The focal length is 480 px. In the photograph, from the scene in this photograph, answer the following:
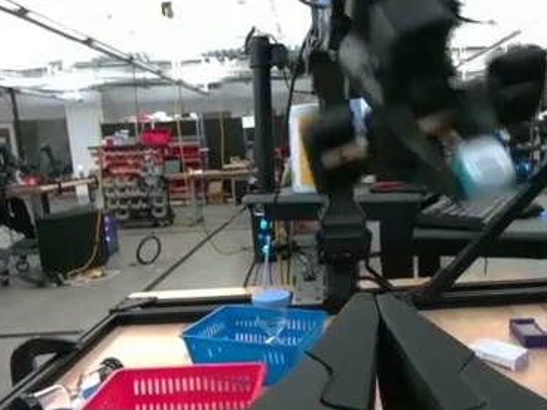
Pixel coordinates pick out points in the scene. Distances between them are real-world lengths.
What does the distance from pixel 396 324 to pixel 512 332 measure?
1.949 feet

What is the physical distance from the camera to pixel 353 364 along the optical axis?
69mm

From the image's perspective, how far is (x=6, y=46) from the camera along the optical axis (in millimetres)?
4375

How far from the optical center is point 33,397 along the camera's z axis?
0.51m

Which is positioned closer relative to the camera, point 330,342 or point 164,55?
point 330,342

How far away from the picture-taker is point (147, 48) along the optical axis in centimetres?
441.5

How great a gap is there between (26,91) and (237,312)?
14.680 ft

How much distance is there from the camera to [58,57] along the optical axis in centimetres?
440.6

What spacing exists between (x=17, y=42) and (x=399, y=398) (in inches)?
196.91

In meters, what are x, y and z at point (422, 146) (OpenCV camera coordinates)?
(0.100, -0.039, 0.314)

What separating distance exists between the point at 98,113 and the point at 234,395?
448.0 cm

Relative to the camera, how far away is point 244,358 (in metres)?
0.55

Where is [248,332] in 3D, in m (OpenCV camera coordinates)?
(-0.030, 0.166, 0.629)

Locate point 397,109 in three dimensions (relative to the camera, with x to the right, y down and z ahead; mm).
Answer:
(87, -66, 330)

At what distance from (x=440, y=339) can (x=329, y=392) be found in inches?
1.00

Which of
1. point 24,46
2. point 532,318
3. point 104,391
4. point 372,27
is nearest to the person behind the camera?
point 372,27

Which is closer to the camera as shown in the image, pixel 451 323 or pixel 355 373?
pixel 355 373

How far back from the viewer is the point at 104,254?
3.60 metres

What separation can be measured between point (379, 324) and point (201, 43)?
15.170ft

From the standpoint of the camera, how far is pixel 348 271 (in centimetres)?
72.7

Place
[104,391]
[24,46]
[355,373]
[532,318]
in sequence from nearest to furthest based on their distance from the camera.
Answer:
[355,373], [104,391], [532,318], [24,46]

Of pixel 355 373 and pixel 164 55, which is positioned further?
pixel 164 55

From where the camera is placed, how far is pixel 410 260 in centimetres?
98.6
